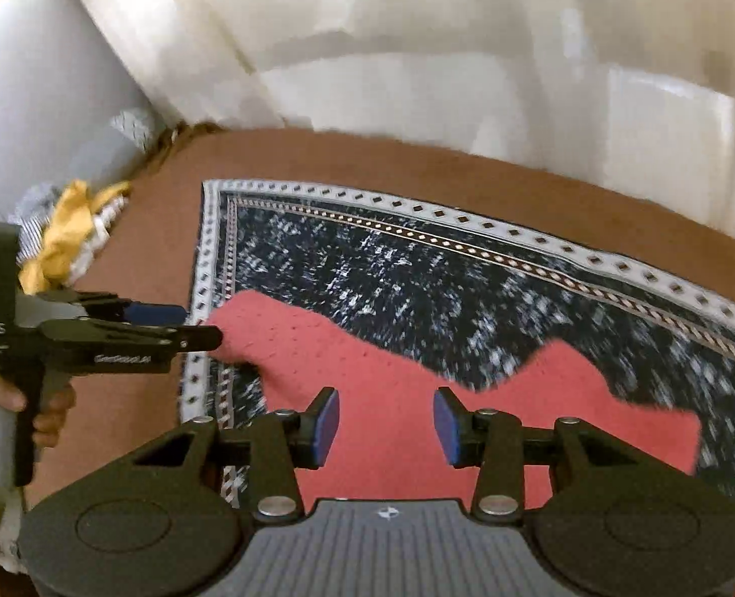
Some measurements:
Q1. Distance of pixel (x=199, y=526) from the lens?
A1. 4.7 cm

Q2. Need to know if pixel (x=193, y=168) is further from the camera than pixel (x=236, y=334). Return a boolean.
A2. True

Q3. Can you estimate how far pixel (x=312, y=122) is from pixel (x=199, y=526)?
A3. 50.6 cm

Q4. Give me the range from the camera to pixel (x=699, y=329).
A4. 16.6 cm

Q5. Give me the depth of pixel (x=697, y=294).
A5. 17.9 cm

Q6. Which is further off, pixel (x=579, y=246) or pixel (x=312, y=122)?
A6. Pixel (x=312, y=122)

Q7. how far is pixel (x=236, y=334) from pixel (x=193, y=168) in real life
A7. 42.8 cm

